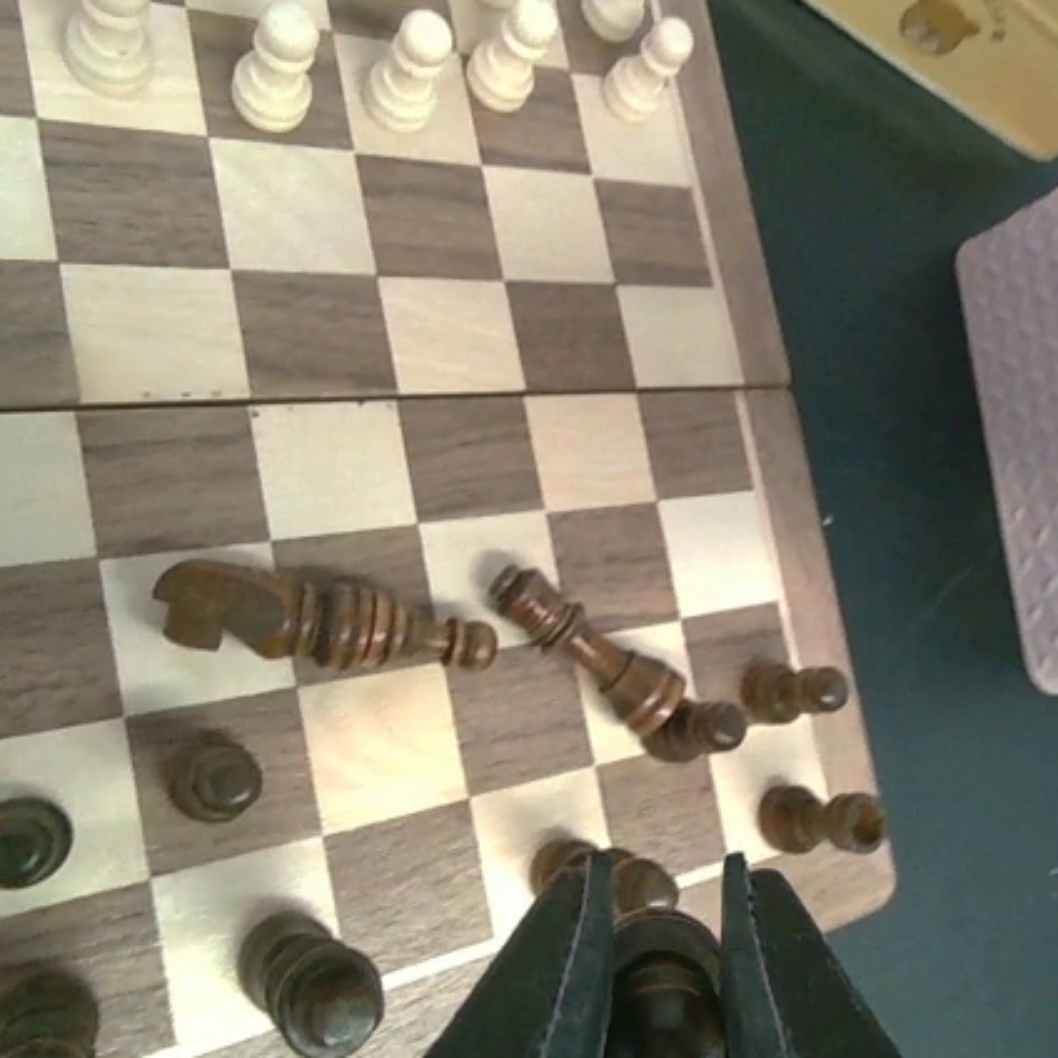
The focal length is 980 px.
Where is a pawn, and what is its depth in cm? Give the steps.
Location: (637, 83)
Endpoints: (612, 111), (690, 33)
Size in the image = √((690 − 612)² + (111 − 33)²) = 110 px
True size ≈ 2.8 cm
Depth = focal length × true size ÷ size in the image = 980 × 2.8 ÷ 110 = 24.9 cm
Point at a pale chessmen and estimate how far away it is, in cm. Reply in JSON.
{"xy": [275, 71], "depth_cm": 19.6}
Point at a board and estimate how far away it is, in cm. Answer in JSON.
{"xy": [93, 415], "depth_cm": 18.3}
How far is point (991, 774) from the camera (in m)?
0.32
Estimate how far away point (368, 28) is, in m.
0.23
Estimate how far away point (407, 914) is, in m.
0.20
